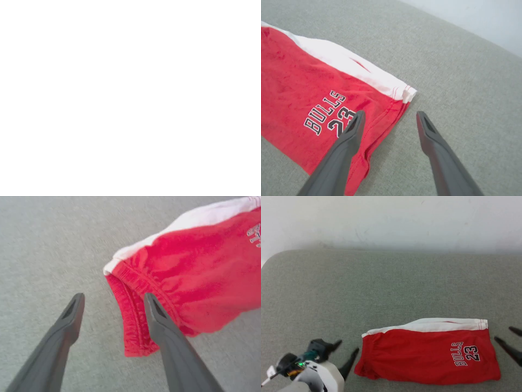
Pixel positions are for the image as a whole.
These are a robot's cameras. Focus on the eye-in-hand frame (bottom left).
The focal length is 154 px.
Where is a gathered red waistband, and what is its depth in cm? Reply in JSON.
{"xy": [133, 317], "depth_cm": 15.2}
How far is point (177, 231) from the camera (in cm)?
19.4
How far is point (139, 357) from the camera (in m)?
0.146
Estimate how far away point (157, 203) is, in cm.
26.7
